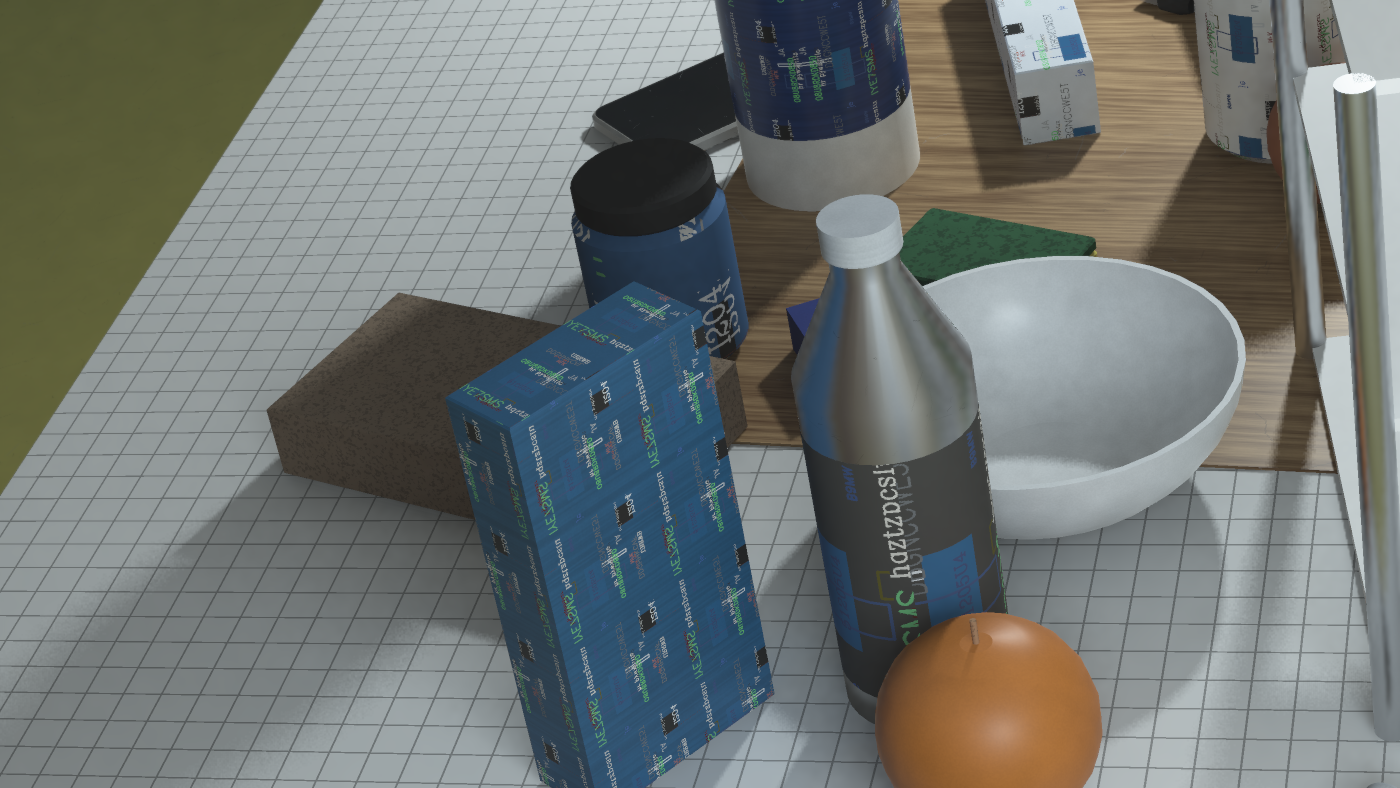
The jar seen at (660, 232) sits 144 cm from the camera.
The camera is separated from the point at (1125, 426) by 139 cm.
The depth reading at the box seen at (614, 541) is 120 cm.
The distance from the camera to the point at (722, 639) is 126 cm.
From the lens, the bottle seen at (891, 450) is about 118 cm away.
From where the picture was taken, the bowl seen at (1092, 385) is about 141 cm away.
